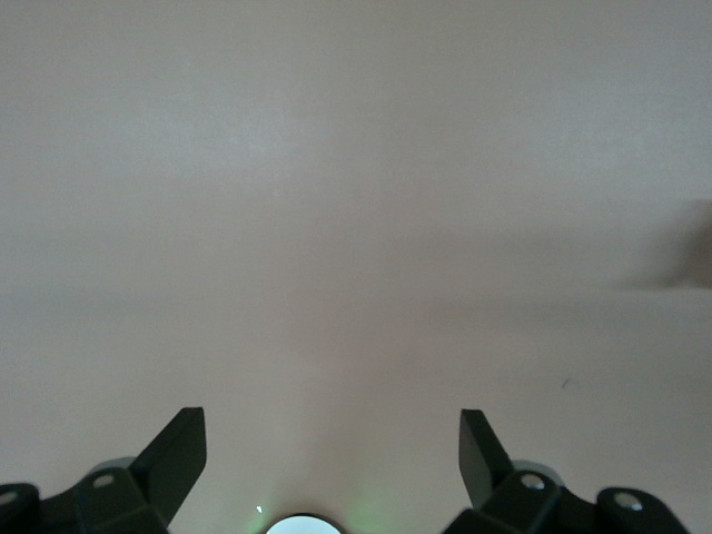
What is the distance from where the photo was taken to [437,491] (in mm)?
673

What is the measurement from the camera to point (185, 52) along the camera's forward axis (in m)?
0.558

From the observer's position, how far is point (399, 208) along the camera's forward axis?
1.923ft

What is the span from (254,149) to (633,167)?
1.646 ft

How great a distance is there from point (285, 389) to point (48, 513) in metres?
0.564

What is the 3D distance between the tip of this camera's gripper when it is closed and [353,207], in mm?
450

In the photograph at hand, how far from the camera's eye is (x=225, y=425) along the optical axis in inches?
26.31

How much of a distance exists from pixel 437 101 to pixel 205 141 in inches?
12.35

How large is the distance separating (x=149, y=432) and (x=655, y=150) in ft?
2.741

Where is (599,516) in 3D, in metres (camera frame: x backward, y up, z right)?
(-0.096, -0.055, 0.054)

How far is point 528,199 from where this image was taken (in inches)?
22.66

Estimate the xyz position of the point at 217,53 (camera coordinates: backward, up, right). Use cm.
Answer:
(-55.6, 28.3, -18.4)

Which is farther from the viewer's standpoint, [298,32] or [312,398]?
[312,398]

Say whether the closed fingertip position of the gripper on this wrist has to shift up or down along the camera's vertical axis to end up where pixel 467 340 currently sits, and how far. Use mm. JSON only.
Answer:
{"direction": "down", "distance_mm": 37}

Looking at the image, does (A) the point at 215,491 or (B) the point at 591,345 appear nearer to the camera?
(B) the point at 591,345

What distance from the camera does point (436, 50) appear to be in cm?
54.2

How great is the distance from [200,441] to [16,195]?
0.654m

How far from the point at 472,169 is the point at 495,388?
12.53 inches

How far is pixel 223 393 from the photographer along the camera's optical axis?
0.657m

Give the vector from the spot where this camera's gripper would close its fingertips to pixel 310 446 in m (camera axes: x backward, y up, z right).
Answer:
(-0.504, -0.210, -0.065)

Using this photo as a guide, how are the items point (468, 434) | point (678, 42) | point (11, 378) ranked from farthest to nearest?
point (11, 378), point (678, 42), point (468, 434)

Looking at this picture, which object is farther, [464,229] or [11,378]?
[11,378]

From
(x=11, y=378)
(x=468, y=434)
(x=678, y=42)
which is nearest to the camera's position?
(x=468, y=434)

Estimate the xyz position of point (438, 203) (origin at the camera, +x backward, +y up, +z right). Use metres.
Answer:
(-0.582, 0.093, 0.107)

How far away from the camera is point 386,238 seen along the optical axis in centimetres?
59.6

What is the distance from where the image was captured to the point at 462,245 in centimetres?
59.2

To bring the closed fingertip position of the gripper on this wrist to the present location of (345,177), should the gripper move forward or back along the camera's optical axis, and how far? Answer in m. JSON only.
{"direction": "forward", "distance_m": 0.417}
